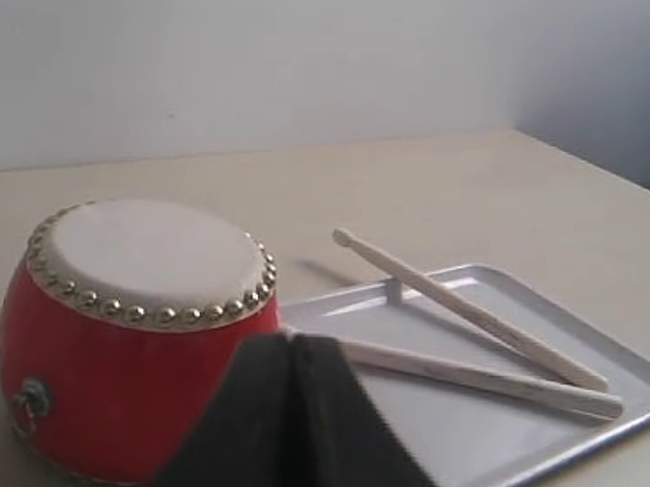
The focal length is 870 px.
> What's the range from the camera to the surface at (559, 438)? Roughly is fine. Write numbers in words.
five hundred twenty-three millimetres
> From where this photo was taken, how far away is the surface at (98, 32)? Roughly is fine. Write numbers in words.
six hundred ninety-eight millimetres
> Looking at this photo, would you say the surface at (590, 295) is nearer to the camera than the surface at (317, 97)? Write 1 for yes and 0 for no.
1
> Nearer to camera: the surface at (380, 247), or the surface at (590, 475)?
the surface at (590, 475)
